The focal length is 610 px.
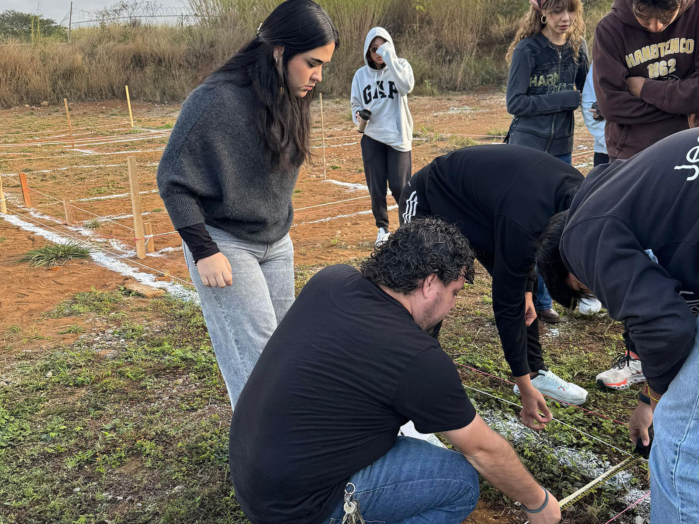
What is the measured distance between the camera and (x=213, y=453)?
288cm

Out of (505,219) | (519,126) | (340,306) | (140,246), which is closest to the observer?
(340,306)

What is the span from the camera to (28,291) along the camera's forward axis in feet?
16.7

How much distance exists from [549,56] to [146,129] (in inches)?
529

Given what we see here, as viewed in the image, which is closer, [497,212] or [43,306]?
[497,212]

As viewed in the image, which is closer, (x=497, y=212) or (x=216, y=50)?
(x=497, y=212)

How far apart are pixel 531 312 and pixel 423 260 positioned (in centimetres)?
127

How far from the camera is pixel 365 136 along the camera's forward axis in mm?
5522

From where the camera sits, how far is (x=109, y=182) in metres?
9.45

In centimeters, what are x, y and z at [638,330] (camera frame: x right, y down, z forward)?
(69, 16, 146)

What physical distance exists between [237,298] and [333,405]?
699 millimetres

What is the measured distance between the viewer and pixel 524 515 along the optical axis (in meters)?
2.45

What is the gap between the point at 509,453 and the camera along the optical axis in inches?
72.3

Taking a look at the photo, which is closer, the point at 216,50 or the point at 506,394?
the point at 506,394

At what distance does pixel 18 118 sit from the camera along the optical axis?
17.6 metres

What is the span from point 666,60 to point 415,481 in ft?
7.62

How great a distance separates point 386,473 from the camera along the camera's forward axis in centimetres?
187

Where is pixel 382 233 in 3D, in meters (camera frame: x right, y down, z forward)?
(0.30, -0.26, 5.52)

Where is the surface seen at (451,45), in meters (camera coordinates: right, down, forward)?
(3.36, -7.17, 20.28)

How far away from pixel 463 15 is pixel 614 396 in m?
19.4

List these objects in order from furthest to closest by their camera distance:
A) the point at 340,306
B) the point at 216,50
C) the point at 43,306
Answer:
the point at 216,50 → the point at 43,306 → the point at 340,306

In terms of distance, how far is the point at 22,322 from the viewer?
4.46 meters

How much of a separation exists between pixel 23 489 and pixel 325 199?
6.01 meters
